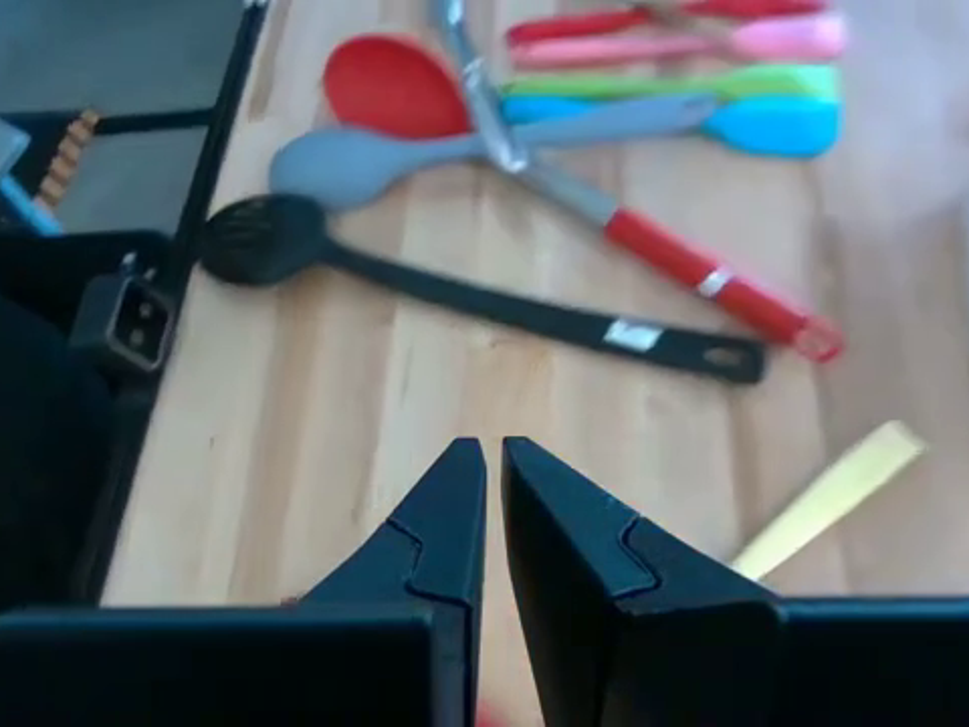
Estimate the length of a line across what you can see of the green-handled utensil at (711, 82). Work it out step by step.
Actual span ≈ 19.6 cm
Opposite edges: (511, 82), (836, 82)
Apparent span = 836 - 511 = 325 px
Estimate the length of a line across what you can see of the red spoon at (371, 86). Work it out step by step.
Actual span ≈ 8.3 cm
Opposite edges: (324, 86), (455, 86)
Apparent span = 455 - 324 = 131 px
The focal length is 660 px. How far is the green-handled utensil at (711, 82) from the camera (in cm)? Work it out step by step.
Distance = focal length · actual span / apparent span = 660 · 19.6 / 325 = 39.8 cm
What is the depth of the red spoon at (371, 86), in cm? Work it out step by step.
Distance = focal length · actual span / apparent span = 660 · 8.3 / 131 = 41.8 cm
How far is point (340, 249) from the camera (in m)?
0.388
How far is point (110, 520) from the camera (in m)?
0.359
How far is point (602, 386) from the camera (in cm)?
34.0
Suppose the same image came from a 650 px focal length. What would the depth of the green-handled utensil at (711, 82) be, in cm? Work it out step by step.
Distance = focal length · actual span / apparent span = 650 · 19.6 / 325 = 39.2 cm
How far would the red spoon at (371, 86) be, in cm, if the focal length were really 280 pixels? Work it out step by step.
Distance = focal length · actual span / apparent span = 280 · 8.3 / 131 = 17.7 cm
